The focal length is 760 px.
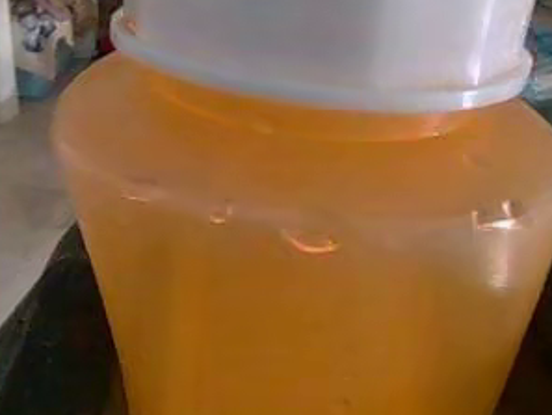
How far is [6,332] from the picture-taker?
81 millimetres

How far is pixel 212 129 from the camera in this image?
0.195ft

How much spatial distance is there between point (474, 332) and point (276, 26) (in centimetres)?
2.9

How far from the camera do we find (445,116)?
0.209 feet

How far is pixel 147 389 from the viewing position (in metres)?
0.062

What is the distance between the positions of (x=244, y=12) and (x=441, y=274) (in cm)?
2.5

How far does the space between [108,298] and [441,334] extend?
27 millimetres

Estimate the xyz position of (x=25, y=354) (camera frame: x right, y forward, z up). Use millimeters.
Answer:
(-23, 67, -13)

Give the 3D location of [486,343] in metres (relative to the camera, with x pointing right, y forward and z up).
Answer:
(0.017, 0.063, -0.011)

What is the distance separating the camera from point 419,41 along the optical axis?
5.8cm

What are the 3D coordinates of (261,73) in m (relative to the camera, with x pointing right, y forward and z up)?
(-0.001, 0.058, 0.010)

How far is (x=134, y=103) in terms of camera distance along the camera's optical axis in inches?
2.56

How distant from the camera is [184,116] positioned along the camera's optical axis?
0.200 feet

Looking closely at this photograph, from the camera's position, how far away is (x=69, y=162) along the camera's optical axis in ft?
0.205

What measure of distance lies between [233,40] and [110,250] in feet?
0.062

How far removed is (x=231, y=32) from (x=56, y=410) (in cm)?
3.2

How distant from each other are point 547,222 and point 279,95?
0.024 m

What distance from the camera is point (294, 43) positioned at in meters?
0.056
